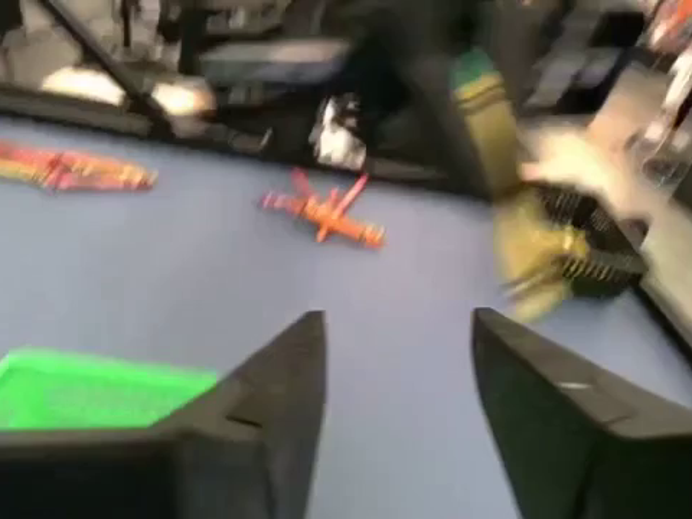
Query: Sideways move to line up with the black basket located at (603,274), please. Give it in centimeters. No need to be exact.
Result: right 21 cm
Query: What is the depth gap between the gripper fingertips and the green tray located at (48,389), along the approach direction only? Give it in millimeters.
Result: roughly 79 mm
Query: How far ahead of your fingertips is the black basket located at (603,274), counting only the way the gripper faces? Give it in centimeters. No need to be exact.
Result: roughly 28 cm
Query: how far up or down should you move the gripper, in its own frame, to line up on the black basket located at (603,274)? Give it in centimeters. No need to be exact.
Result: down 10 cm
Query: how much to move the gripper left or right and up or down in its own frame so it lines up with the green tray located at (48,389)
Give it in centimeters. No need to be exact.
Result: left 15 cm, down 7 cm
